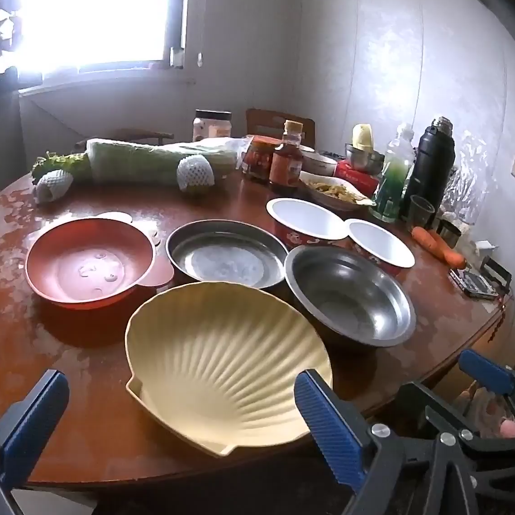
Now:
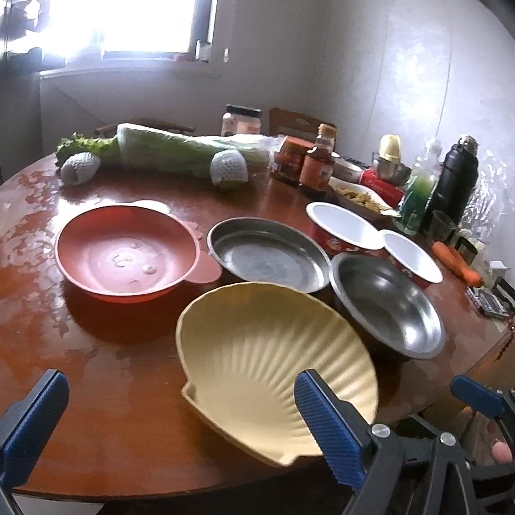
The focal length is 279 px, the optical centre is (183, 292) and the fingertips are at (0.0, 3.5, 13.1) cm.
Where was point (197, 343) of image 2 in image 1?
[149, 343]
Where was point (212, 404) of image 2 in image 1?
[159, 401]
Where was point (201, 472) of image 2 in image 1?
[150, 463]
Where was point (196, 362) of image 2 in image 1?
[147, 361]
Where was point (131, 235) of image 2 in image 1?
[96, 246]
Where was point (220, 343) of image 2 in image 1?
[171, 342]
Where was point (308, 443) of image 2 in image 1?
[258, 436]
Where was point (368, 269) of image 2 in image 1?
[332, 260]
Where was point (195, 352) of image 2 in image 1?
[146, 352]
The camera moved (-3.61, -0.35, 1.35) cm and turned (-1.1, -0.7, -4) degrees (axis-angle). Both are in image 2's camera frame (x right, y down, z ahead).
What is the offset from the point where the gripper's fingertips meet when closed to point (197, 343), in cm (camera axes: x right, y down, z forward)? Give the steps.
In image 1: (149, 343)
Lens distortion: small
Corrected for the turn = (149, 343) rotated by (1.1, 0.7, 4) degrees = (149, 335)
Shift in x = 149 − 197 = -48 px
Pixels from centre = 149 − 183 = -34 px
Depth = (focal length × move right − pixels from centre × move ahead) / shift = (279 × (-3.61) − (-34) × 1.35) / (-48) = (-1007.19 − (-45.9)) / (-48) = -961.29 / (-48) = 20.0 cm
Right of the camera = (x − centre x) × depth / focal length = (197 − 183) × 20.0 / 279 = 1.0 cm
Down from the camera = (y − centre y) × depth / focal length = (343 − 292) × 20.0 / 279 = 3.7 cm
Offset = (right, down, depth) − fingertips = (1.0, 3.7, 20.0) − (0.0, 3.5, 13.1) = (1.0, 0.2, 6.9) cm
Would closing now pinch that exact spot? no
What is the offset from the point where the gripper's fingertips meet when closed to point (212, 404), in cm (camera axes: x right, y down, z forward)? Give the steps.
In image 1: (159, 401)
Lens distortion: small
Corrected for the turn = (159, 401) rotated by (1.1, 0.7, 4) degrees = (155, 393)
Shift in x = 155 − 212 = -57 px
Pixels from centre = 155 − 183 = -28 px
Depth = (focal length × move right − pixels from centre × move ahead) / shift = (279 × (-3.61) − (-28) × 1.35) / (-57) = (-1007.19 − (-37.8)) / (-57) = -969.39 / (-57) = 17.0 cm
Right of the camera ≈ 1.8 cm
Down from the camera ≈ 7.3 cm
Offset = (right, down, depth) − fingertips = (1.8, 7.3, 17.0) − (0.0, 3.5, 13.1) = (1.8, 3.8, 3.9) cm
Would closing now pinch that exact spot? no
